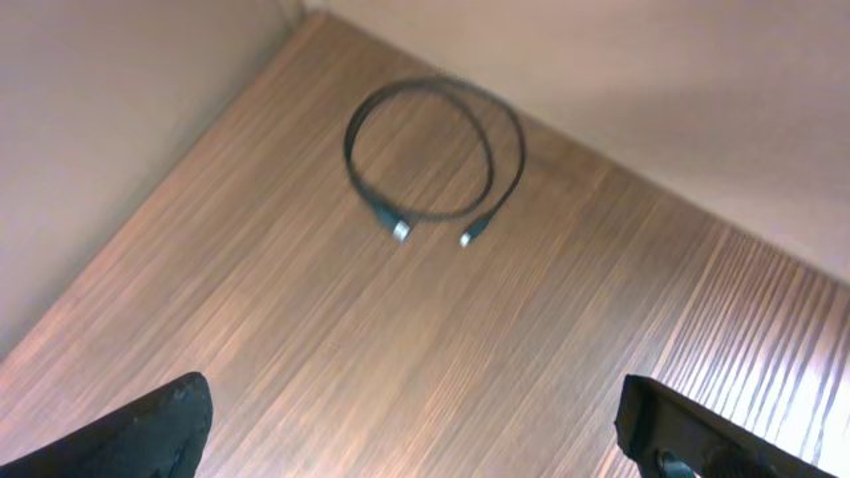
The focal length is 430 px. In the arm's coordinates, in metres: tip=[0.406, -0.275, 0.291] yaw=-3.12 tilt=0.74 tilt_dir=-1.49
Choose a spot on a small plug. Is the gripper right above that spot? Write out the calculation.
Small plug: pixel (476, 227)
Where the gripper would land: (438, 383)
Error right in the picture ≈ 0.036 m
Error up in the picture ≈ 0.142 m
Picture right, in the arm's axes = (cos(yaw), sin(yaw)) = (cos(-3.12), sin(-3.12)) = (-1.000, -0.022)
Picture up, in the arm's axes = (-sin(yaw), cos(yaw)) = (0.022, -1.000)
Move = error right · picture right + error up · picture up = 0.036 · (-1.000, -0.022) + 0.142 · (0.022, -1.000) = (-0.033, -0.143) m
Target = tip + move = (0.406, -0.275) + (-0.033, -0.143) = (0.373, -0.418) m
Length of the move = √((-0.033)² + (-0.143)²) = 0.147 m
Lined up (within 0.02 m)? 0.147 ≥ 0.02, so no
